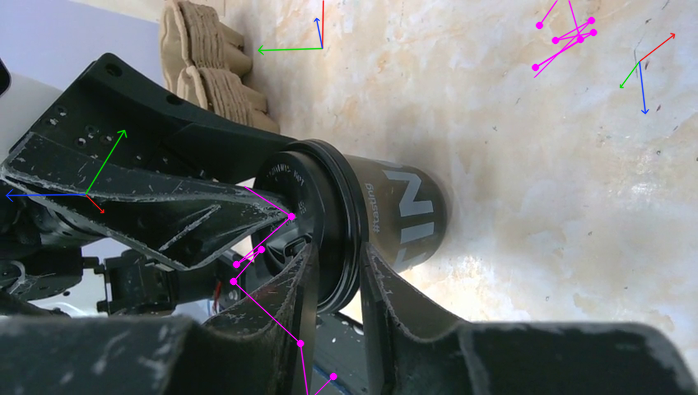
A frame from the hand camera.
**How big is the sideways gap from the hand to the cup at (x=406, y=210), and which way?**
Should be 3 cm to the right.

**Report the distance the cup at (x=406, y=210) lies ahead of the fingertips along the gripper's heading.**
4 cm along the approach axis.

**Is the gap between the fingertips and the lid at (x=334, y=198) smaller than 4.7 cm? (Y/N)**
Y

